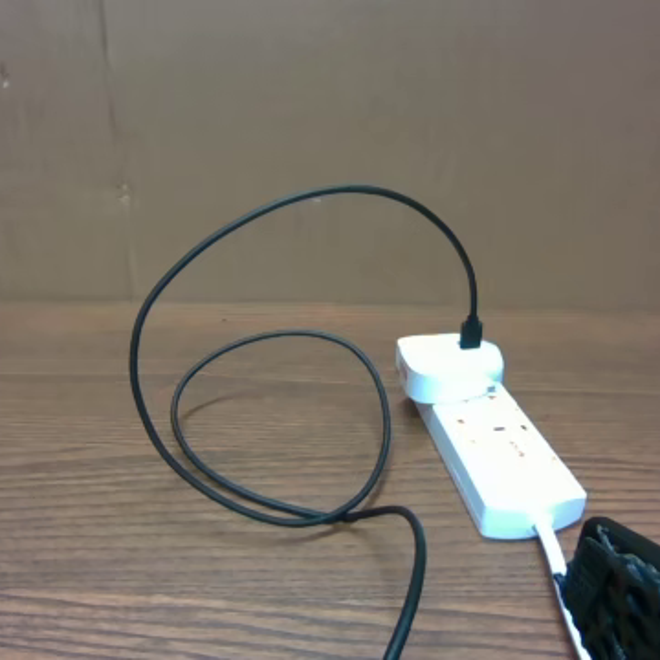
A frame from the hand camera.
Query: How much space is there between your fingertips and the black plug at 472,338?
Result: 34.5 cm
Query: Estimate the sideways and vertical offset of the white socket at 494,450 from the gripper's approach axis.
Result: 12.8 cm right / 15.1 cm down
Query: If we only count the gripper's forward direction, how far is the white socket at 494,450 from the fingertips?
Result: 23.4 cm
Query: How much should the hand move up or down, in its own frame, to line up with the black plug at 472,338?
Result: 10.7 cm down
